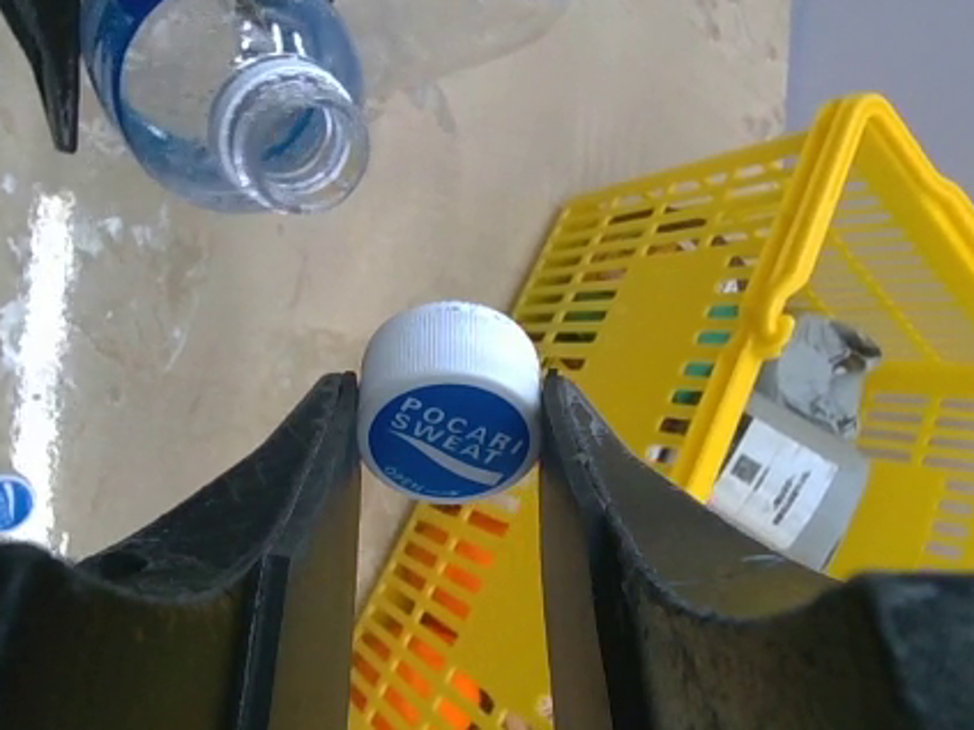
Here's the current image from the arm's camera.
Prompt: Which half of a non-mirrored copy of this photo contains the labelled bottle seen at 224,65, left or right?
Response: Left

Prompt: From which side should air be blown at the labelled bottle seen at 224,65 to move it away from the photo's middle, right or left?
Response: Right

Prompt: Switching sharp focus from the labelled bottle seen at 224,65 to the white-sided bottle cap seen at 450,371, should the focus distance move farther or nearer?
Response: Nearer

